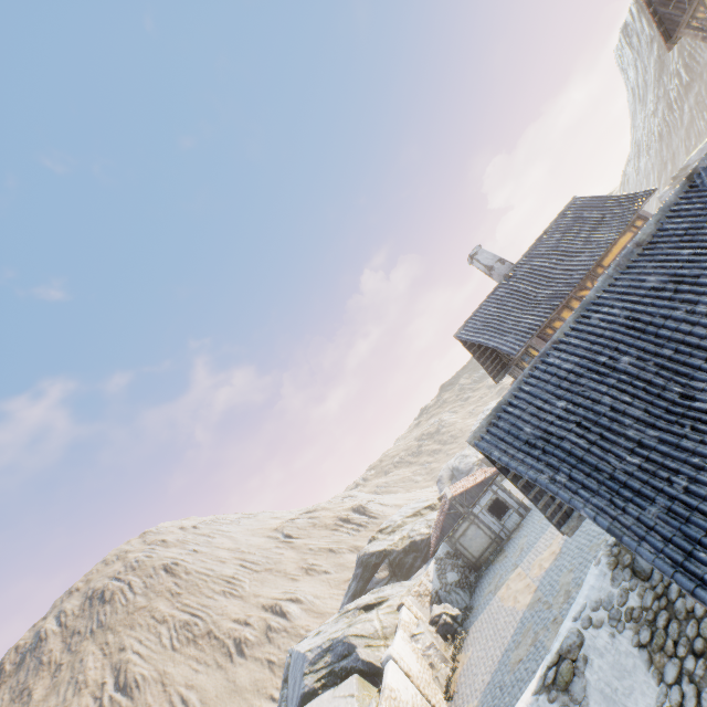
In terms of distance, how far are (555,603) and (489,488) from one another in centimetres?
1212

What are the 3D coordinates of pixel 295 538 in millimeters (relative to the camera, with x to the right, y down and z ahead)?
(-11310, 36084, 68938)

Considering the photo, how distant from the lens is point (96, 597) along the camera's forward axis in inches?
2594

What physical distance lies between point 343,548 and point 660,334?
63490mm

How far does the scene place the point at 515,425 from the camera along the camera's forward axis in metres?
6.91

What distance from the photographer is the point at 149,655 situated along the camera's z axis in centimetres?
4844

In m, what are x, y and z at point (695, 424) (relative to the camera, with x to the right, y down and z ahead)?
(4.95, 1.03, 5.11)

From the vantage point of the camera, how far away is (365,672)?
18812 mm

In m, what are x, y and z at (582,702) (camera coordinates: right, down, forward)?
(4.01, 6.10, 6.19)

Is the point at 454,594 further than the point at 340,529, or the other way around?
the point at 340,529

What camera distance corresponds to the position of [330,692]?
59.0 feet

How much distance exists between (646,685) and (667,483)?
439cm

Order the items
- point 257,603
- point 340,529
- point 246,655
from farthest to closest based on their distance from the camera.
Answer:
point 340,529 → point 257,603 → point 246,655

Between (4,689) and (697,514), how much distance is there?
94390 mm

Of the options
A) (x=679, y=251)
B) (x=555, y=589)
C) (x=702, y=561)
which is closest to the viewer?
(x=702, y=561)

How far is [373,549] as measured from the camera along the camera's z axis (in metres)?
37.3

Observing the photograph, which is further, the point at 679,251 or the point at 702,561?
the point at 679,251

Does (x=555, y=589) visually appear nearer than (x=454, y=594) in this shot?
Yes

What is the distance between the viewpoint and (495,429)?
718cm

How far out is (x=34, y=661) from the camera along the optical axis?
5856cm

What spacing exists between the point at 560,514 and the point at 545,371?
370cm

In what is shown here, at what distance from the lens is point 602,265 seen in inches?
618

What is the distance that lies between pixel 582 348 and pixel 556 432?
1940 mm
